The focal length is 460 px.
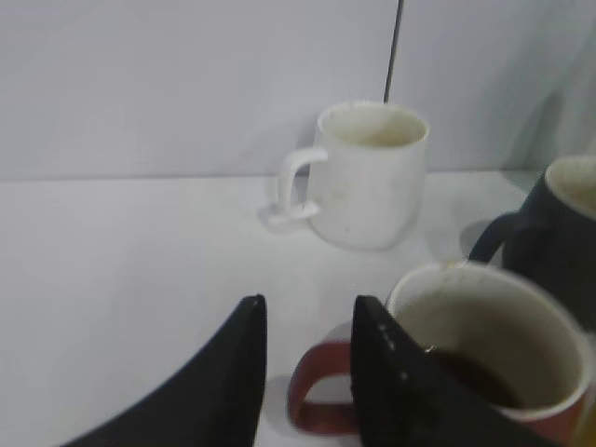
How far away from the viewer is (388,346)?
0.090m

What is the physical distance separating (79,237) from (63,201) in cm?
5.4

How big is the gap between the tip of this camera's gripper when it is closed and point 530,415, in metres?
0.091

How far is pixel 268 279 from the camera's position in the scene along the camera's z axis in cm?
31.7

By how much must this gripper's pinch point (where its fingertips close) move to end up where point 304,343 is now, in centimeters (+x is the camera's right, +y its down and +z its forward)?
(0.1, 4.5, 15.4)

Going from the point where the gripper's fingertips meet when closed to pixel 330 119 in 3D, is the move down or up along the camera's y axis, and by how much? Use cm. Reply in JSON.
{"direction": "up", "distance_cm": 10.4}

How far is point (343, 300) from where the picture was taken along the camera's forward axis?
1.000ft

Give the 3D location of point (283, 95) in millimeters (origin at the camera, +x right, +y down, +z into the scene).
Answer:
(-12, -96, 390)

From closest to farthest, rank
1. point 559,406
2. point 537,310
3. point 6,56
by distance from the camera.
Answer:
point 559,406 < point 537,310 < point 6,56

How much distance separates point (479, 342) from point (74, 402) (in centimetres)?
20.8

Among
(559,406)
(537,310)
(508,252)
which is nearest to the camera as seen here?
(559,406)

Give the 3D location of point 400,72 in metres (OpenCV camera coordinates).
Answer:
(0.087, -0.115, 0.389)

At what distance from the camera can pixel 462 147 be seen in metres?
0.438

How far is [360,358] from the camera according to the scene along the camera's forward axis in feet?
0.340

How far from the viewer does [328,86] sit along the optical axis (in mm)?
389

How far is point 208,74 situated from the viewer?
0.374 m

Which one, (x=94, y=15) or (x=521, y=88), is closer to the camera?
(x=94, y=15)

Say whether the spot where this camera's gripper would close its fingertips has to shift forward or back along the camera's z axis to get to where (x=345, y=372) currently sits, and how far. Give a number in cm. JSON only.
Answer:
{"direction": "forward", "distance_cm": 7.8}

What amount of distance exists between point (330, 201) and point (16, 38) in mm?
263

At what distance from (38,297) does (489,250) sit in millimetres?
284

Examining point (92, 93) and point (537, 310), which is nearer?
point (537, 310)

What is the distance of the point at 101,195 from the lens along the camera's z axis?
393 mm

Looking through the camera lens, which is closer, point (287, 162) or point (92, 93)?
point (287, 162)

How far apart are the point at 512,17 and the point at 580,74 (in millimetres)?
91

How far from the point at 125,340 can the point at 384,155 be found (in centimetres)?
19.7

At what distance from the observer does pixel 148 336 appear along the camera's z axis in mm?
274

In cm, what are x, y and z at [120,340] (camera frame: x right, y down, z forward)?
(-10.4, 7.8, 27.0)
